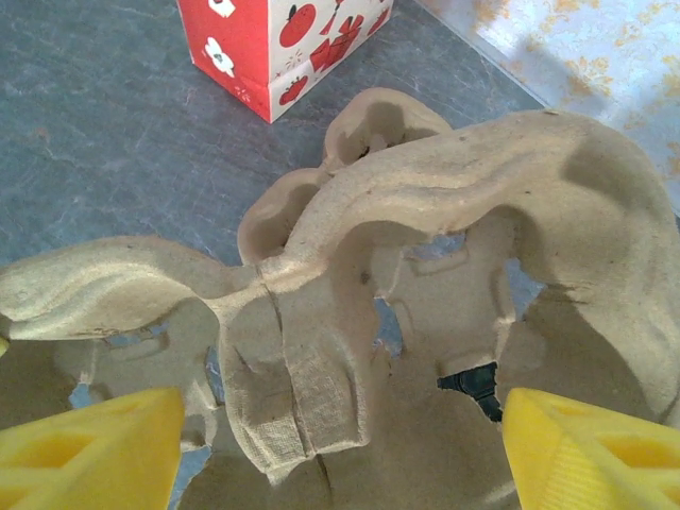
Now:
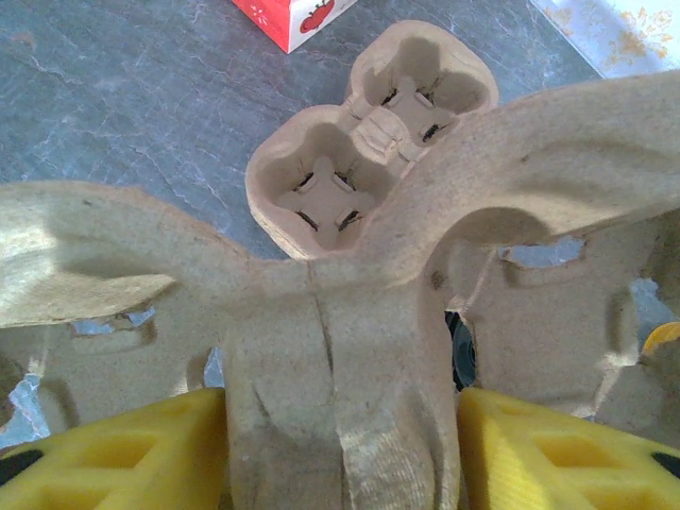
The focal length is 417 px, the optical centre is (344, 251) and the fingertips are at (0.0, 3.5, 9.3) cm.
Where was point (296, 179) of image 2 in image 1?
[284, 234]
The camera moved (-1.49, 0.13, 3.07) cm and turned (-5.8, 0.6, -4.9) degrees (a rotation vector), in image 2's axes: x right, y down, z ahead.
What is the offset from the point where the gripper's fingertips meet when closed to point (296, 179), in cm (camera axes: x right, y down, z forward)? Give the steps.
In image 1: (284, 234)
Lens distortion: small
With the camera's turn undone = (284, 234) rotated by (5.8, -0.6, 4.9) degrees = (282, 186)
Disparity in x = 282 - 296 = -14 px
Pixels from centre = 282 - 344 = -62 px
Depth = (focal length * move right - pixels from centre * move ahead) / disparity = (417 * (-1.49) - (-62) * 3.07) / (-14) = (-621.33 - (-190.34)) / (-14) = -430.99 / (-14) = 30.8 cm
Right of the camera = (x - centre x) * depth / focal length = (296 - 344) * 30.8 / 417 = -3.5 cm
Down from the camera = (y - centre y) * depth / focal length = (179 - 251) * 30.8 / 417 = -5.3 cm
From the fingertips = (right, down, depth) - fingertips = (-3.5, -5.3, 30.8) - (0.0, 3.5, 9.3) = (-3.5, -8.8, 21.5) cm
Would closing now pinch that exact spot? no
